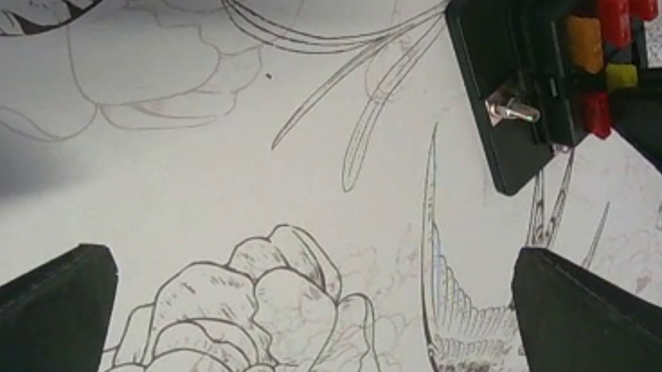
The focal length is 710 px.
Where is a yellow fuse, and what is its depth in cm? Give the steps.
Location: (581, 29)
Opposite edges: (581, 17), (588, 70)
Apparent span = sqrt((588 - 581)^2 + (70 - 17)^2) = 53 px
True span: about 1.8 cm
Depth = focal length * true span / apparent span = 710 * 1.8 / 53 = 24.1 cm
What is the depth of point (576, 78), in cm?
23.4
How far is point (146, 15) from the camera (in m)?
0.165
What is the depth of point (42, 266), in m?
0.128
